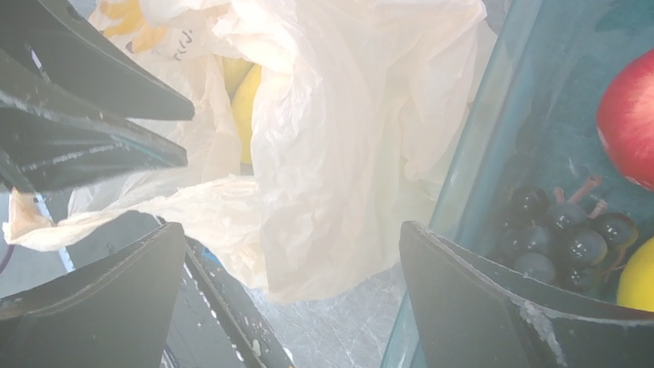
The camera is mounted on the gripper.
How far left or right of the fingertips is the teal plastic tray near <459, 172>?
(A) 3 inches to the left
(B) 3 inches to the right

(B) 3 inches to the right

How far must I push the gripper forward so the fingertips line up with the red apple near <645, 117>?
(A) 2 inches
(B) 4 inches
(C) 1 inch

(A) 2 inches

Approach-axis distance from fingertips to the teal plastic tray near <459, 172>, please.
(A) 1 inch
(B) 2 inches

(B) 2 inches

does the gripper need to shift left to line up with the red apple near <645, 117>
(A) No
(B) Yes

(A) No

